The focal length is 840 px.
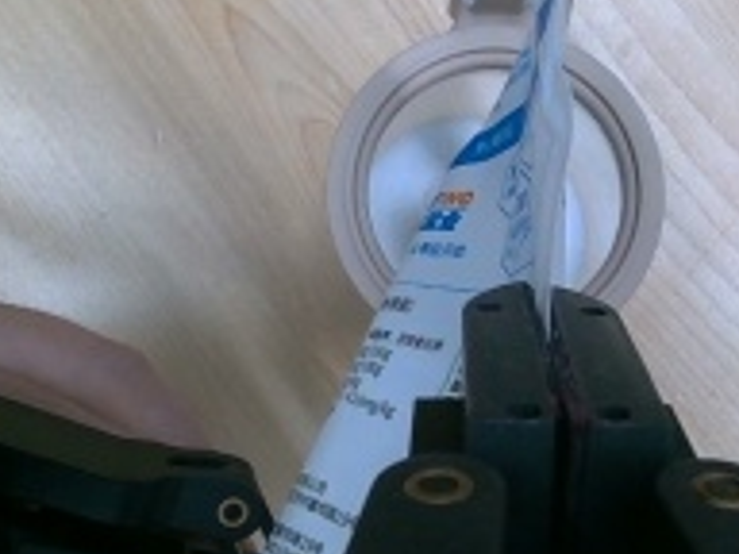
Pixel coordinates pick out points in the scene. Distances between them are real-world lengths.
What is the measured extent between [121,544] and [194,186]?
0.539ft

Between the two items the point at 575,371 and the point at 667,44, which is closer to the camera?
the point at 575,371

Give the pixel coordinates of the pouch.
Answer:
[479,228]

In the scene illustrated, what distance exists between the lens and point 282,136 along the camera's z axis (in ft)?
0.955

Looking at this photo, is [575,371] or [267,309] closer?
[575,371]

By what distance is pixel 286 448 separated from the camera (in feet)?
0.930

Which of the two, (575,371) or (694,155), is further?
(694,155)

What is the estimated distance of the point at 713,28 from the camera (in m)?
0.287

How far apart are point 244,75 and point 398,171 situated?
114 millimetres

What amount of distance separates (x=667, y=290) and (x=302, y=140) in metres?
0.135

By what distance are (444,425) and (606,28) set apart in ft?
0.772

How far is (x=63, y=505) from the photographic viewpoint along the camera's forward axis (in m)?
0.143

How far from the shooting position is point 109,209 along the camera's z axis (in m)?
0.292

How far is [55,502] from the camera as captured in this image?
0.142 metres

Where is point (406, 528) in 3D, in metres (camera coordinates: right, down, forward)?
(0.003, 0.020, 0.067)

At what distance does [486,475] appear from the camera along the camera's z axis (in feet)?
0.243

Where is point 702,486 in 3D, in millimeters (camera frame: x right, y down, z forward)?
(30, 19, 71)

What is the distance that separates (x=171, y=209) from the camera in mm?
291
